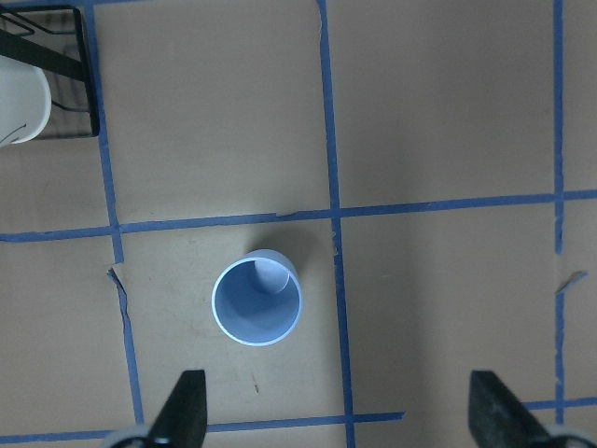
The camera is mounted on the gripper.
Straight-line distance, the spot at pixel (551, 64) to the spot at pixel (572, 275) (inches)? Use a full sentence. The distance separating the spot at pixel (551, 64) and the spot at pixel (572, 275) is roughly 8.8 inches.
Straight-line distance, the spot at pixel (226, 38) to the spot at pixel (516, 28) (inches)? Use a full sentence. The distance separating the spot at pixel (226, 38) and the spot at pixel (516, 28) is roughly 11.6 inches.
Straight-line distance, the spot at pixel (169, 419) to the spot at pixel (99, 92) (inches)? Use a full sentence. The distance separating the spot at pixel (169, 419) and the spot at pixel (99, 92) is roughly 16.5 inches.
